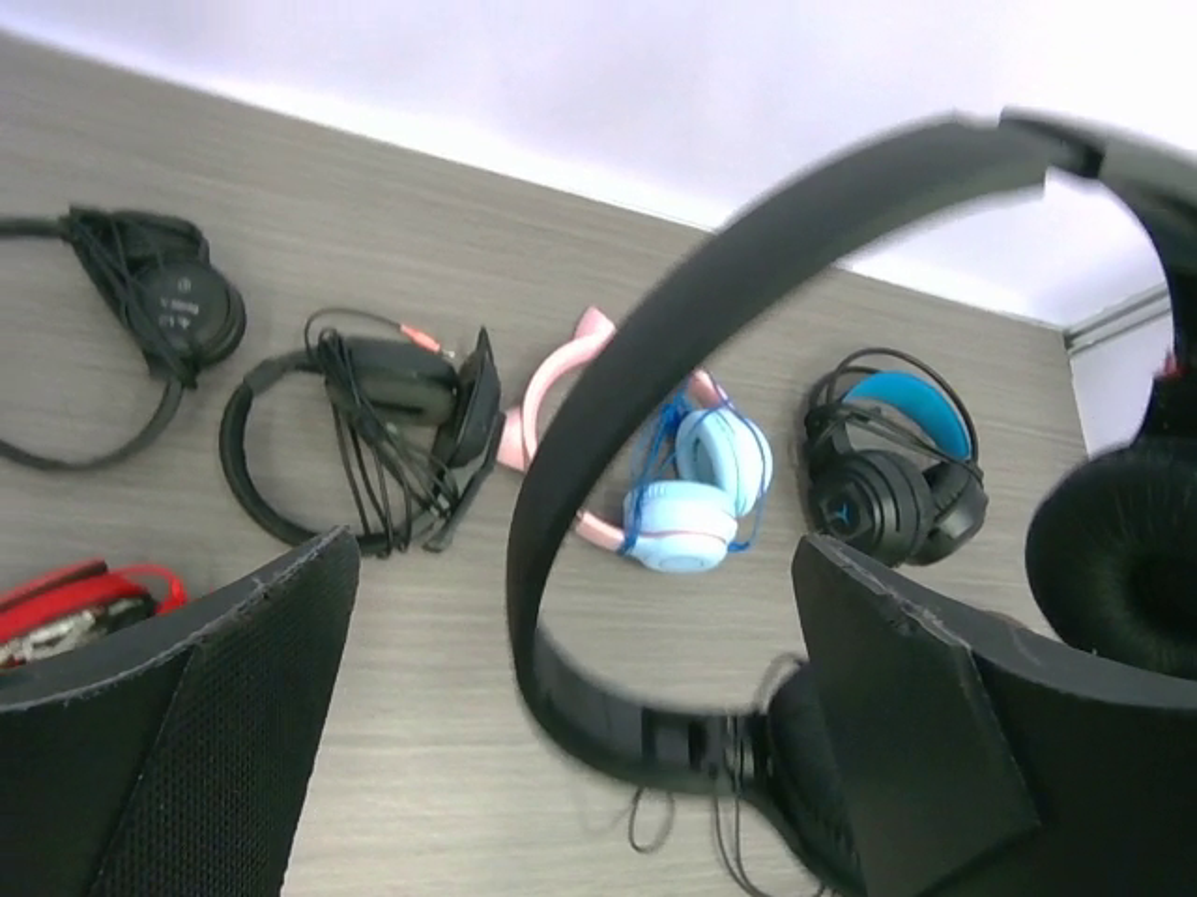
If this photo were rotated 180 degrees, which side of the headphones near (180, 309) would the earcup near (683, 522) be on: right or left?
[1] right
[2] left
[2] left
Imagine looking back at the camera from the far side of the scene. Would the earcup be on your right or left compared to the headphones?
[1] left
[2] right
[1] left
